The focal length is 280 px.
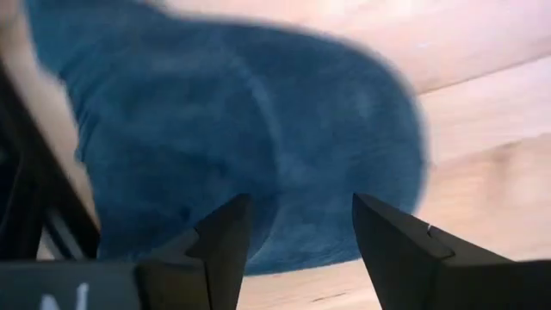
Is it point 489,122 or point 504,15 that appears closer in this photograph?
point 504,15

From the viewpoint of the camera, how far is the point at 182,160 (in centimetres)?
17.7

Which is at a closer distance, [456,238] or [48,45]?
[456,238]

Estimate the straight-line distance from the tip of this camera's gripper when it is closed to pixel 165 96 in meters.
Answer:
0.109

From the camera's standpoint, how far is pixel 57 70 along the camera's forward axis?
161 mm

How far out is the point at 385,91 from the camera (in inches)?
6.77

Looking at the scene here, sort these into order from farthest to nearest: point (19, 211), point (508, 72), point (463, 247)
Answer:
point (508, 72), point (19, 211), point (463, 247)

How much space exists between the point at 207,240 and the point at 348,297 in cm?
20.7

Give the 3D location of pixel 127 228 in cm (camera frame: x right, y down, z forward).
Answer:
(-10.0, 4.7, 18.5)

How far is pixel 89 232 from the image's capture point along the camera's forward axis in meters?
0.191

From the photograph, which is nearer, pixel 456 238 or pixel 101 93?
pixel 456 238

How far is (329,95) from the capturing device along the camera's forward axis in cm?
17.0

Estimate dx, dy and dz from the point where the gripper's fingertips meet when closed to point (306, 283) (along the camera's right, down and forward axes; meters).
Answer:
(0.013, 0.083, 0.116)

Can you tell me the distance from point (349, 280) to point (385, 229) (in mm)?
170

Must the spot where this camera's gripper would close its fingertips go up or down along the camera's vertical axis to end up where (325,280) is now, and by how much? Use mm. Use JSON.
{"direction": "down", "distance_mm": 81}

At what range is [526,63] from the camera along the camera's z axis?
176 mm

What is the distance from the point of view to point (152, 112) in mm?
166

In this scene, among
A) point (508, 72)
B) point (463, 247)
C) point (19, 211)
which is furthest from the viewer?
point (508, 72)

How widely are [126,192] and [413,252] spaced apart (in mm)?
174

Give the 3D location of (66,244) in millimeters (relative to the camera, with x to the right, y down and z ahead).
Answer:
(-138, 57, 181)

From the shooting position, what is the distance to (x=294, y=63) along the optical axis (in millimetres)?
164

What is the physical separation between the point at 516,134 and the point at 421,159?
0.234ft

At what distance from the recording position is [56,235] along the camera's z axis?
6.99 inches

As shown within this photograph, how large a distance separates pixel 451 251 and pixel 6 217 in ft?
0.675

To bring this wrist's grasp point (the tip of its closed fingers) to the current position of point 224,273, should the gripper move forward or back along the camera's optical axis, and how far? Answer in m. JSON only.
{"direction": "back", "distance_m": 0.039}

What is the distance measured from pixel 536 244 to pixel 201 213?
0.876ft

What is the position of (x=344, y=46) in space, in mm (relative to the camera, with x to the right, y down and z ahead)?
(40, -66, 166)
